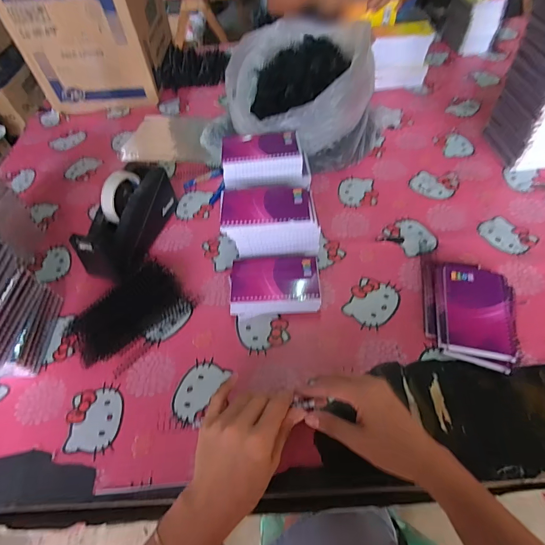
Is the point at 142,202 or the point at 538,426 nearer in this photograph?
the point at 538,426

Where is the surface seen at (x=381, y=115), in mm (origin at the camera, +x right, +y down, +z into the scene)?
(246, -356, 781)

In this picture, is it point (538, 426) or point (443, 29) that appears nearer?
point (538, 426)

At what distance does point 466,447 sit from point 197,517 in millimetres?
312

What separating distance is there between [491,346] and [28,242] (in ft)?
2.497

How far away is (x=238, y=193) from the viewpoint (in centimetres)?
54.3

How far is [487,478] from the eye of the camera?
0.386 m

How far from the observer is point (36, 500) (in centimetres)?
41.1

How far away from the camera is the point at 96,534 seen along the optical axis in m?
1.118

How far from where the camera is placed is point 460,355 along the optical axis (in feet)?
1.493

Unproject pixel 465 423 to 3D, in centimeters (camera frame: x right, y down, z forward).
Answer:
(23.6, 18.5, 42.2)

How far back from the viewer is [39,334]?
508 millimetres

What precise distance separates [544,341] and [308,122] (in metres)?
0.497

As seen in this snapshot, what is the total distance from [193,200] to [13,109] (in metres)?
2.333

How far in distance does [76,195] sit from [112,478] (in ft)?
1.884

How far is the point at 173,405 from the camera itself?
0.457 metres

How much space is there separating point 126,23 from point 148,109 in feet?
0.626

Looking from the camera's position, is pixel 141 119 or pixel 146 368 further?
pixel 141 119

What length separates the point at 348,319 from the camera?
1.685 ft

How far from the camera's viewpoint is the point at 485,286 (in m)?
0.495

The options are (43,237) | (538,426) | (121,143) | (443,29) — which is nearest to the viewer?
(538,426)

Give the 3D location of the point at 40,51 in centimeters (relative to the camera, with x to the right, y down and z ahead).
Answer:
(-55.4, -53.0, 82.7)

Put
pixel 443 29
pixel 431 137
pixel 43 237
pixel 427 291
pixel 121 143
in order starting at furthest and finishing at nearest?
1. pixel 443 29
2. pixel 121 143
3. pixel 431 137
4. pixel 43 237
5. pixel 427 291
